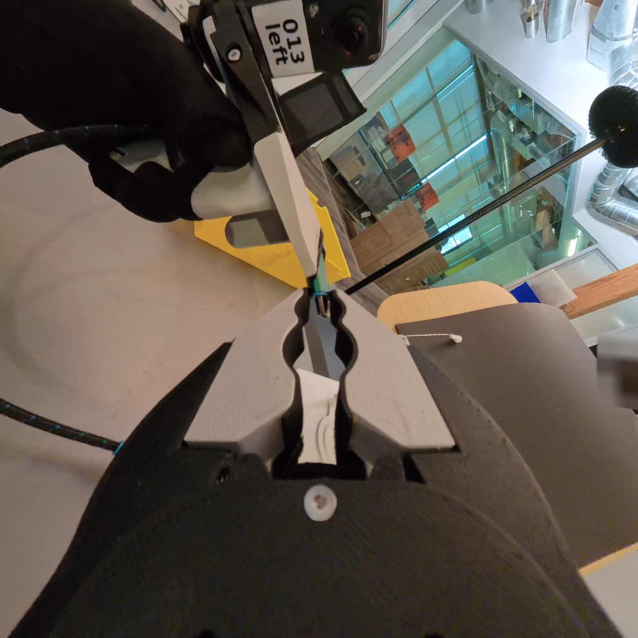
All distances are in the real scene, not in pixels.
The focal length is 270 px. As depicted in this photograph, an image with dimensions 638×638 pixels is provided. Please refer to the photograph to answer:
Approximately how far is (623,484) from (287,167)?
484 millimetres

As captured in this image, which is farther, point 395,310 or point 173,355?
point 395,310

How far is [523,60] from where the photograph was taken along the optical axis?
2.90 metres

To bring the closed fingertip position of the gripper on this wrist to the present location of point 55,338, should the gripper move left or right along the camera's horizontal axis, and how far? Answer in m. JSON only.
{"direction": "left", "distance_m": 0.208}

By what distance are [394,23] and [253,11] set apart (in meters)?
5.66

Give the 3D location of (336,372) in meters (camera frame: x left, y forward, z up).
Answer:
(-0.034, 0.533, -0.106)

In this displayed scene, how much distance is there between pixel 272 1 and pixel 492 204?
184.0 centimetres

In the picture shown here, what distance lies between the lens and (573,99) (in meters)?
2.49

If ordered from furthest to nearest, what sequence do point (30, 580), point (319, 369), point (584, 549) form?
point (319, 369), point (584, 549), point (30, 580)

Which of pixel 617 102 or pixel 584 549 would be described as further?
pixel 617 102

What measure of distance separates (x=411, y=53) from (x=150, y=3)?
4.88 meters

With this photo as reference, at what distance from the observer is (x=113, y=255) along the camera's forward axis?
280 millimetres

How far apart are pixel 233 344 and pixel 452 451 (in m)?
0.07

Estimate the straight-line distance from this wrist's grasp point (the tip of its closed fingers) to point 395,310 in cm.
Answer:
24.8

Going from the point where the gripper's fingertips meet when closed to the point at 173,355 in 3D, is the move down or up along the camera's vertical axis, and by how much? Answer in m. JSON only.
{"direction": "down", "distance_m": 0.053}

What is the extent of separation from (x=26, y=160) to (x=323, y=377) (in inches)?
17.53

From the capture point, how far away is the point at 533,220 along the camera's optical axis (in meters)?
4.27

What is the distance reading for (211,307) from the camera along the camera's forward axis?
1.158 ft

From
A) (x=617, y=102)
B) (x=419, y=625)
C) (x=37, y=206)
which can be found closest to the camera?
(x=419, y=625)

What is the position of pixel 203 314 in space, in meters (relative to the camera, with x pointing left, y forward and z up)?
(0.146, 0.338, 0.006)

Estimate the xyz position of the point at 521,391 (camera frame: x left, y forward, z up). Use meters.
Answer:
(-0.260, 0.344, -0.093)

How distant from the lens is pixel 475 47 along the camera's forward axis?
333.5cm

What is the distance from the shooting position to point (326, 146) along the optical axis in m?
4.87

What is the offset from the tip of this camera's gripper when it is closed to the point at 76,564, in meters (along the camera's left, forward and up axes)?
(0.041, -0.107, -0.056)

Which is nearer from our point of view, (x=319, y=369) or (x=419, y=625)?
(x=419, y=625)

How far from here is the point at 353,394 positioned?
76mm

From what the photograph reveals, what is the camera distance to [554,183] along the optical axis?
347.3 centimetres
